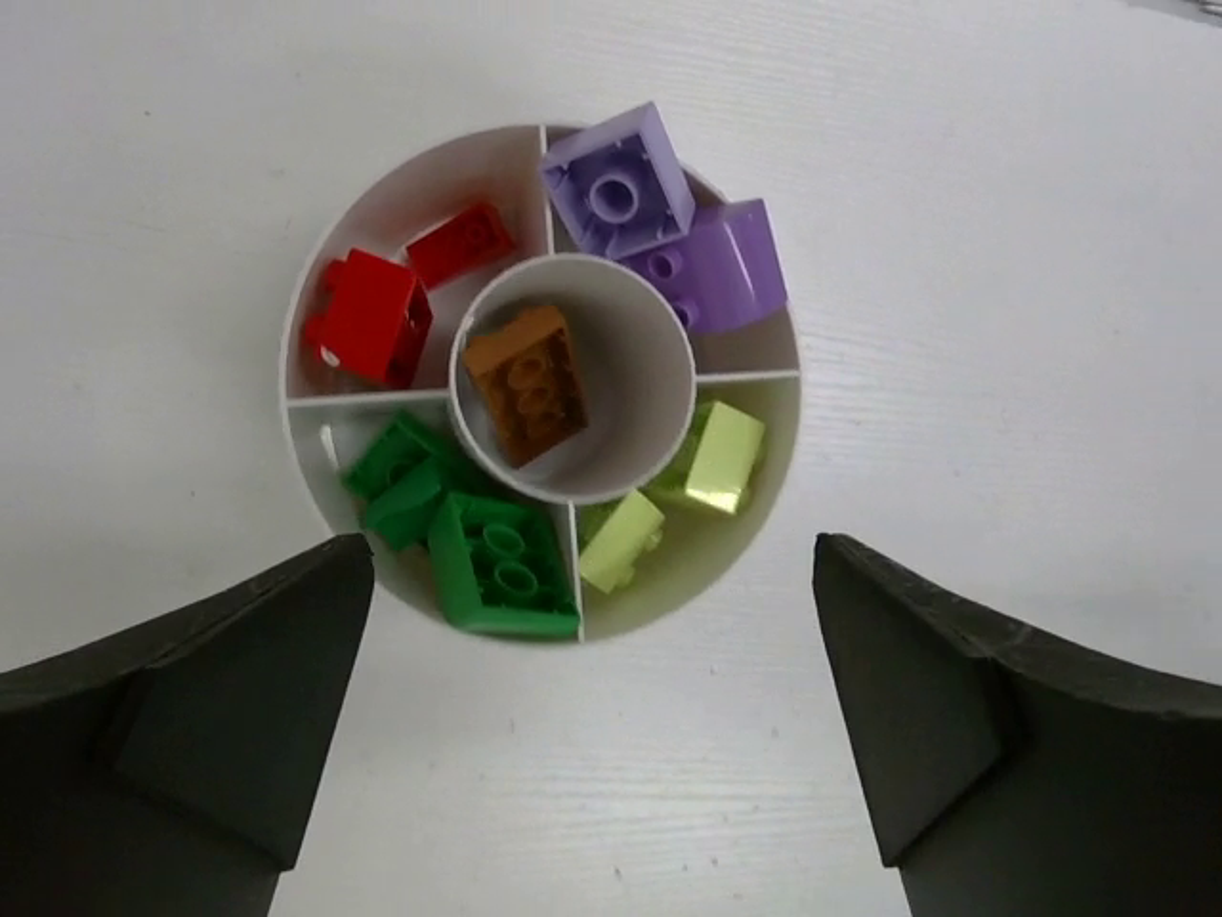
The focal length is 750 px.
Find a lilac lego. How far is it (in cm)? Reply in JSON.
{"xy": [613, 176], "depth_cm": 19.7}
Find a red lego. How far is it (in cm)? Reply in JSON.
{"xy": [472, 239], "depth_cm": 25.1}
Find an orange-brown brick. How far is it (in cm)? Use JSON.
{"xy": [520, 363], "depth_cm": 20.9}
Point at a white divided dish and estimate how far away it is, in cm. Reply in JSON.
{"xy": [745, 367], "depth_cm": 23.5}
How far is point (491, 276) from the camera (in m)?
0.267
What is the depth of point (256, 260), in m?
0.277
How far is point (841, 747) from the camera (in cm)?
33.9
